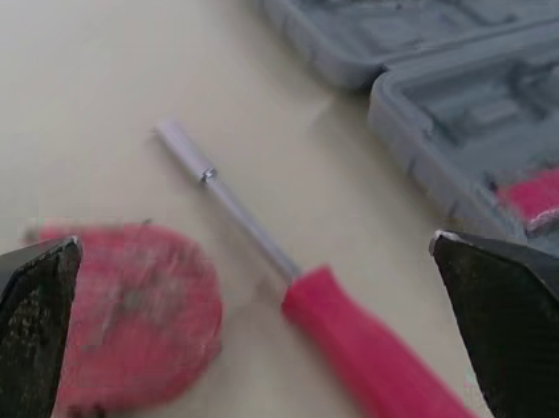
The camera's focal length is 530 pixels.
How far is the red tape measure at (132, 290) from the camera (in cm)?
16.8
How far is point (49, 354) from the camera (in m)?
0.08
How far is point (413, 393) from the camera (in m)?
0.15
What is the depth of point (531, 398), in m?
0.07
